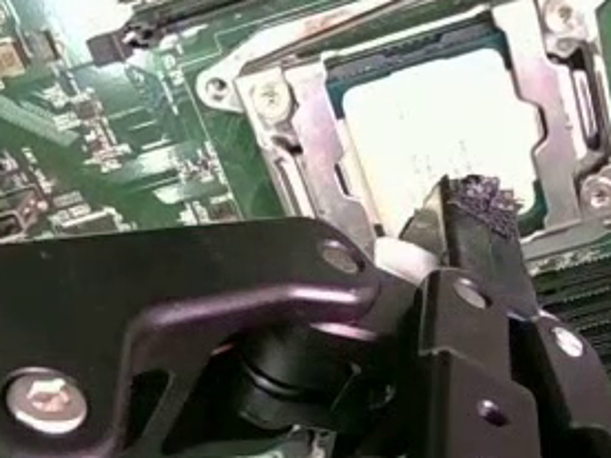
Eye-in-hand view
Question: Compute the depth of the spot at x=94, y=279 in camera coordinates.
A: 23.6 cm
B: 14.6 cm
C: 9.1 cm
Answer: C

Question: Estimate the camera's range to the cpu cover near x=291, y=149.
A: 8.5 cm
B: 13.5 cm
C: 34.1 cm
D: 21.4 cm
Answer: D

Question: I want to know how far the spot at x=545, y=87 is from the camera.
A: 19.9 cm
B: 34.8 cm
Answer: A

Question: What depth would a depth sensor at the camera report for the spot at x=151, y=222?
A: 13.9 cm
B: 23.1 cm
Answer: B

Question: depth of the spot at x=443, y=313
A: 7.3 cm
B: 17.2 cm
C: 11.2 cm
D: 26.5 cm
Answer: C

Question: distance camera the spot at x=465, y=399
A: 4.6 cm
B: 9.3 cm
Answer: B

